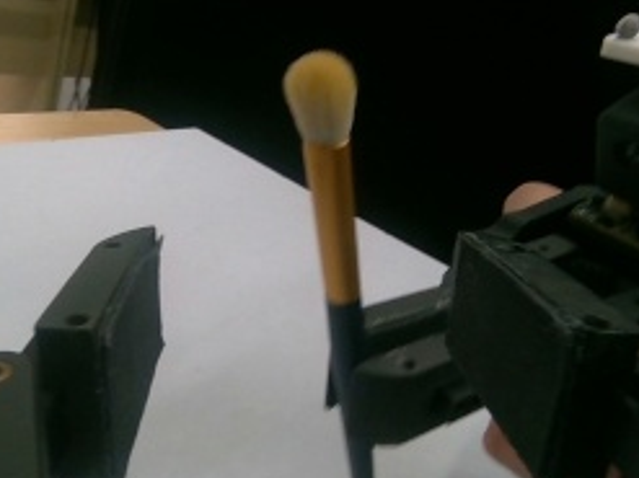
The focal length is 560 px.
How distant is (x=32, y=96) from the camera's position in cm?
176.8

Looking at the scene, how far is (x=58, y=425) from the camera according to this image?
2.84 inches

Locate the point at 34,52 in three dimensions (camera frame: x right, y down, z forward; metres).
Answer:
(-0.882, -0.579, 1.667)

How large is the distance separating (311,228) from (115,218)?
17.5cm

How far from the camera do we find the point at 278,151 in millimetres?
1327

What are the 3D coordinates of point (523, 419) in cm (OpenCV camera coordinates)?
(2.8, 2.6, 8.2)

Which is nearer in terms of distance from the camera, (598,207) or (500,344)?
(500,344)

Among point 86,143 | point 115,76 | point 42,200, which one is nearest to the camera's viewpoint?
point 42,200

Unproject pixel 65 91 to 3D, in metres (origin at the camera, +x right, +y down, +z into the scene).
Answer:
(-0.839, -0.489, 1.788)

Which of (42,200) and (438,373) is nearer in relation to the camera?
(438,373)

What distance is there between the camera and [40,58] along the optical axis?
1.693 metres

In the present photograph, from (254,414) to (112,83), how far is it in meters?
1.406

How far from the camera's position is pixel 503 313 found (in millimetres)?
87

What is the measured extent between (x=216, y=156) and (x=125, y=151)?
100 millimetres

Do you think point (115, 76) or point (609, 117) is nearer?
point (609, 117)

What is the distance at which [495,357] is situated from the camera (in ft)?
0.292

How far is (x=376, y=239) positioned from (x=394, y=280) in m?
0.072

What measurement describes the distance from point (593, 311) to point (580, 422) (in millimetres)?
14

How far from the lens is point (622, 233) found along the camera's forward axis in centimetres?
16.9

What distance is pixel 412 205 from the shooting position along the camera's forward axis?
1.232m

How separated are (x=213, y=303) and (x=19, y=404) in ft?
0.926

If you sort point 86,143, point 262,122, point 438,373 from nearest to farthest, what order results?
point 438,373 → point 86,143 → point 262,122

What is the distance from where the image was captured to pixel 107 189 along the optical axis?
41.9cm
